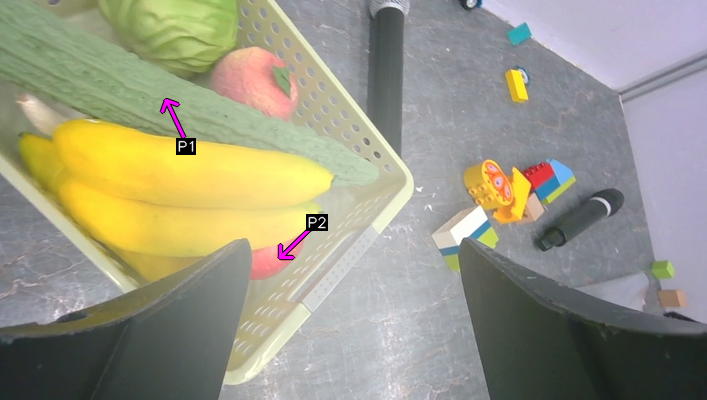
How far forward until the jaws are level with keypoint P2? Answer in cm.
4.8 cm.
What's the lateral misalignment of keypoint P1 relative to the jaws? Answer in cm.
11.0 cm to the left.
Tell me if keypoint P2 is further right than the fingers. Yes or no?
No.
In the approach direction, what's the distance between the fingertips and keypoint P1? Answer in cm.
9.9 cm.
